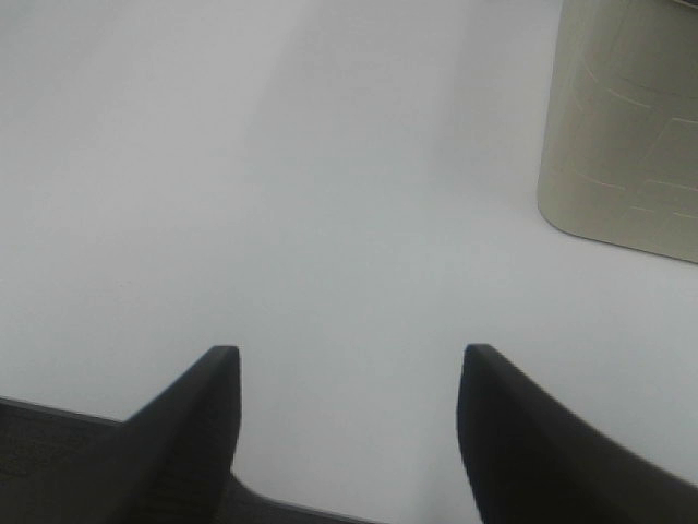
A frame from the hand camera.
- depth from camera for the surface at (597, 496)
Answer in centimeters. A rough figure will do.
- 7 centimeters
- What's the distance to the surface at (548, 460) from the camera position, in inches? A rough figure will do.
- 3 inches
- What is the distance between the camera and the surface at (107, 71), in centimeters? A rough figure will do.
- 50 centimeters
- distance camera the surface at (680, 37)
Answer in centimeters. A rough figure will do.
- 27 centimeters
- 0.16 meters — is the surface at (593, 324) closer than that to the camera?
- No
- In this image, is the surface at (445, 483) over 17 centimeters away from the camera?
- Yes
